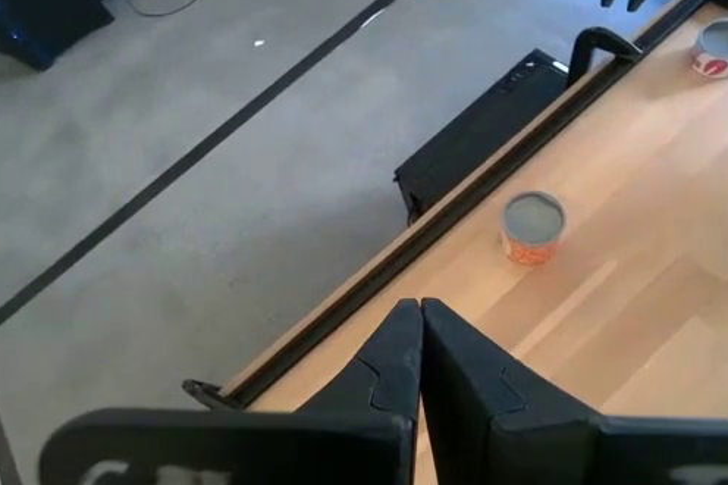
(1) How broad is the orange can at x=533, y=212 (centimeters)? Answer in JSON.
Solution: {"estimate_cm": 6.0}
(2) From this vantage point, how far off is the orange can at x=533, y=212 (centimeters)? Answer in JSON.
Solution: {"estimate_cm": 50.2}
